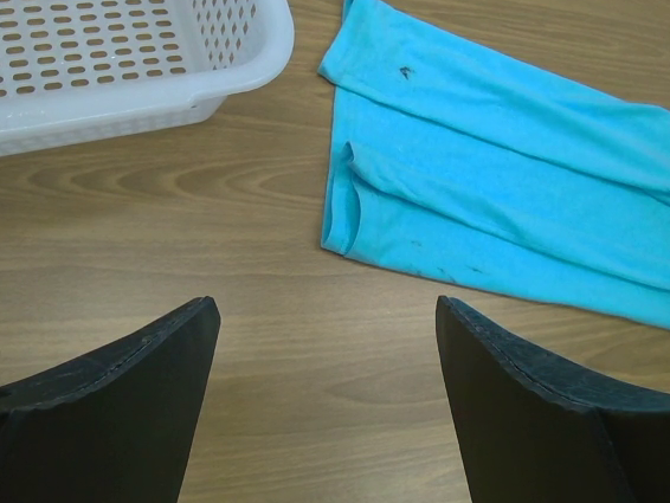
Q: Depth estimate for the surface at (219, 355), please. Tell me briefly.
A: Depth: 29.5 cm.
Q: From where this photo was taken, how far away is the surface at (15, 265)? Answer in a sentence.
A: The depth is 27.7 cm.
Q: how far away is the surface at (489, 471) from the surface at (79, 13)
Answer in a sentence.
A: They're about 37.2 cm apart.
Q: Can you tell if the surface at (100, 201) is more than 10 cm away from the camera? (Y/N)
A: Y
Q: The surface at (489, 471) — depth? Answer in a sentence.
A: It's about 9.7 cm away.
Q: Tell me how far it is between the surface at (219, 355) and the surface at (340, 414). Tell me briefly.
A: Estimated: 8.8 cm.
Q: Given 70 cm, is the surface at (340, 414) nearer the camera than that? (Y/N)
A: Y
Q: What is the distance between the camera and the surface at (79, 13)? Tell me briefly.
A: Roughly 32.1 cm.
